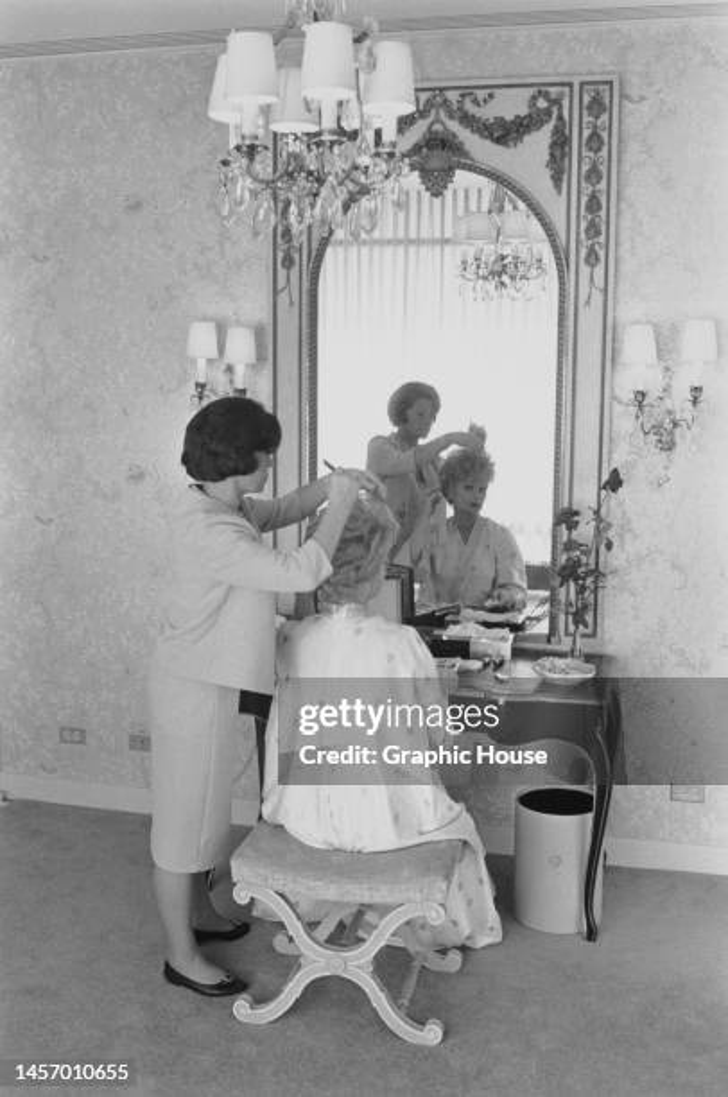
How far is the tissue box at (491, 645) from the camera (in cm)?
391.2
